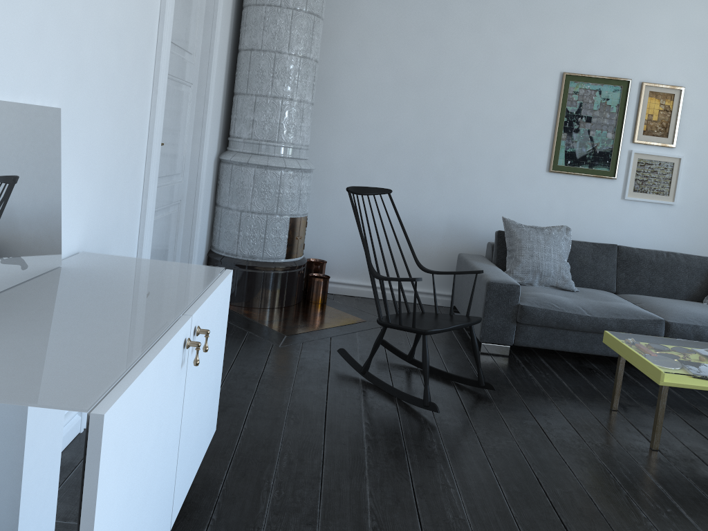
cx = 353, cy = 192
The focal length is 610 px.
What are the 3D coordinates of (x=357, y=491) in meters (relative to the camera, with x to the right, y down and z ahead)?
(0.01, 1.08, 2.19)

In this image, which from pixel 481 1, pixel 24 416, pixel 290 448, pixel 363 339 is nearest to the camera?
pixel 24 416

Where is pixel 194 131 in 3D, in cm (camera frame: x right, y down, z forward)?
(-101, -39, 387)

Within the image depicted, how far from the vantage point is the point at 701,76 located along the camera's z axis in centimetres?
496

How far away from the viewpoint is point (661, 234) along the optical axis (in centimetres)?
506

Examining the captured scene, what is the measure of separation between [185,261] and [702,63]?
4327 millimetres

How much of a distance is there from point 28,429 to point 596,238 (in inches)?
188

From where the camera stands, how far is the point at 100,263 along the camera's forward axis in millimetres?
8893

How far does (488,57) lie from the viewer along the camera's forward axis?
492 cm

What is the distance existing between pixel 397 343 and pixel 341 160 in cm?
166

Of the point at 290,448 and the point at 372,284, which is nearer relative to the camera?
the point at 290,448

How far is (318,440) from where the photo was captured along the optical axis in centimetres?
254

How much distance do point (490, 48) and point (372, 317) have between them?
2344mm

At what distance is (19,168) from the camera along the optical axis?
1.69 m

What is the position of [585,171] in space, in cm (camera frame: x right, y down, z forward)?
(190, -18, 500)

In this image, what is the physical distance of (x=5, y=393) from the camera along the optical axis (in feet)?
23.9

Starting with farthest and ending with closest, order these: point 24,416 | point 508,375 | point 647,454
point 508,375, point 647,454, point 24,416

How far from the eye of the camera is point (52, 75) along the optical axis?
6.10 ft

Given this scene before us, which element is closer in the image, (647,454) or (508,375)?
(647,454)

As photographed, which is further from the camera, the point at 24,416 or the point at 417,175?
the point at 417,175

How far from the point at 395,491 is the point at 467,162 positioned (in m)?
3.17

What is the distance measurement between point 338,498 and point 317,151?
3.16 meters

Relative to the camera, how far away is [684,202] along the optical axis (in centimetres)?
504
